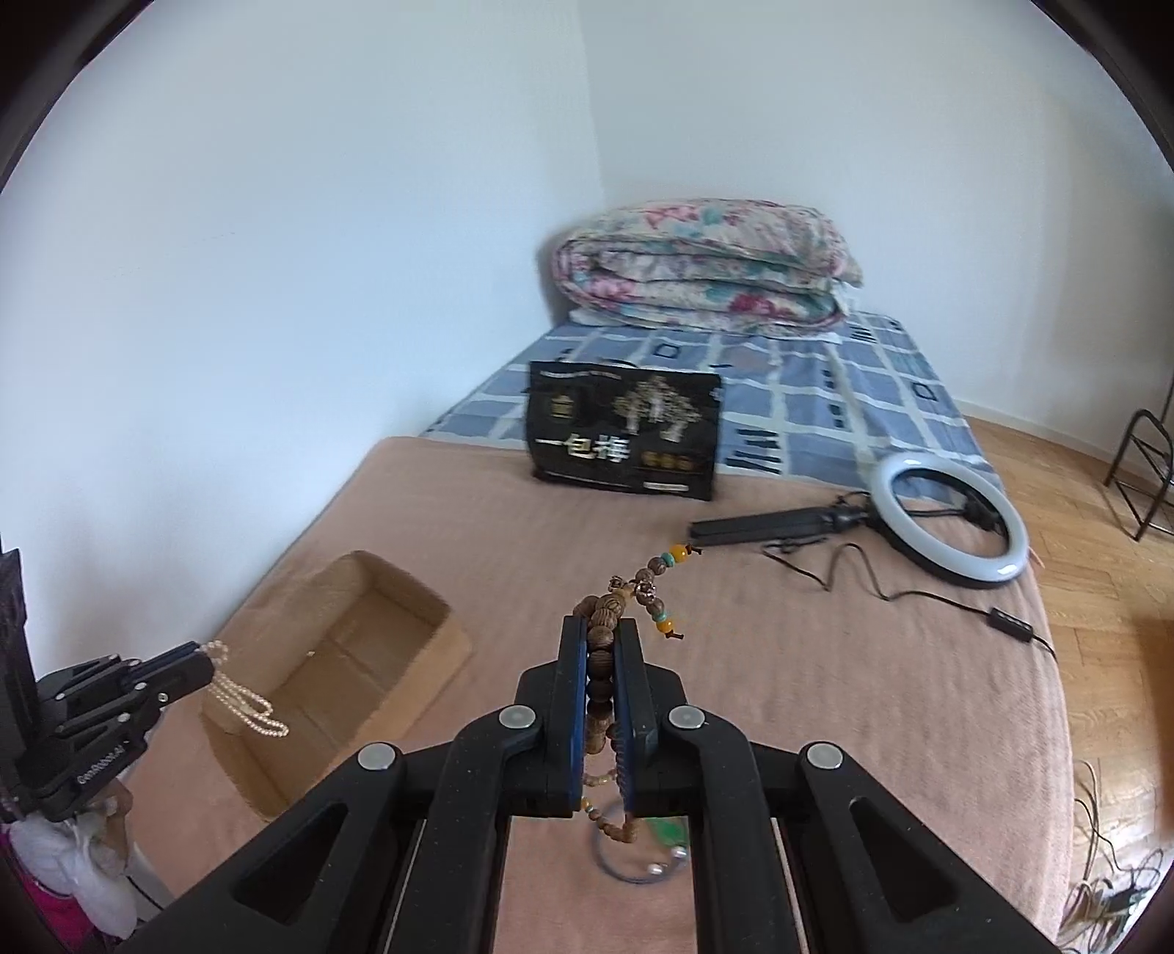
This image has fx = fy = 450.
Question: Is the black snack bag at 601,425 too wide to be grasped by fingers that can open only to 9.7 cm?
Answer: Yes

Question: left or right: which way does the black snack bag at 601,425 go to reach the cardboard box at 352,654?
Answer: Left

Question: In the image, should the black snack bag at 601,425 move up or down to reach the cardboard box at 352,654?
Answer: Down

